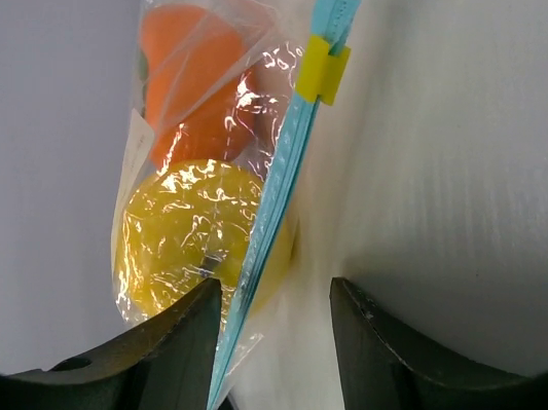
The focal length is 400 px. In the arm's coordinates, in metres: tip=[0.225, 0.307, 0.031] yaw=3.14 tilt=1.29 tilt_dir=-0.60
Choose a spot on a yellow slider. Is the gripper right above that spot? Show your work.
Yellow slider: at (323, 69)
Where the gripper would land: (276, 283)
Gap right in the image ≈ 0.033 m
Gap up in the image ≈ 0.071 m
Image right, in the arm's axes = (cos(yaw), sin(yaw)) = (cos(3.14), sin(3.14)) = (-1.000, 0.002)
Image up, in the arm's axes = (-sin(yaw), cos(yaw)) = (-0.002, -1.000)
Move = gap right × image right + gap up × image up = 0.033 × (-1.000, 0.002) + 0.071 × (-0.002, -1.000) = (-0.033, -0.071) m
Target = tip + move = (0.225, 0.307) + (-0.033, -0.071) = (0.192, 0.236) m
Length of the move = √((-0.033)² + (-0.071)²) = 0.078 m
Lined up (within 0.02 m)? 0.078 ≥ 0.02, so no
